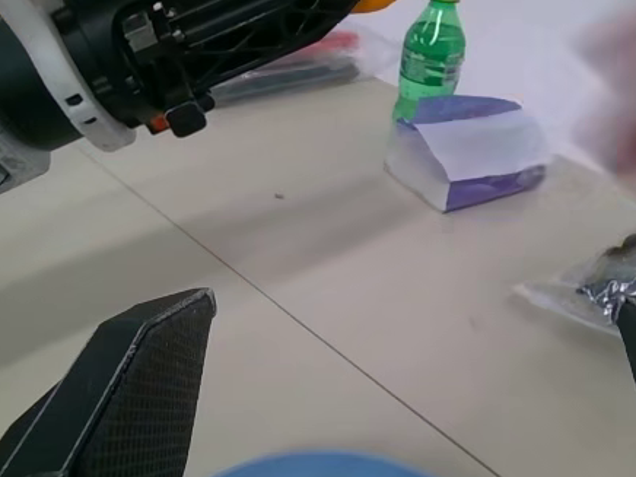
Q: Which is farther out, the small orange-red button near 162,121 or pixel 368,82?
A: Pixel 368,82.
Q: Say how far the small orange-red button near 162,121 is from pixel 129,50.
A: Roughly 3.3 cm.
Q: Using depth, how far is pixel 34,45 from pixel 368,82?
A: Roughly 67.6 cm.
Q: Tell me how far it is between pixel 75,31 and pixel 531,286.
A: Roughly 33.0 cm.
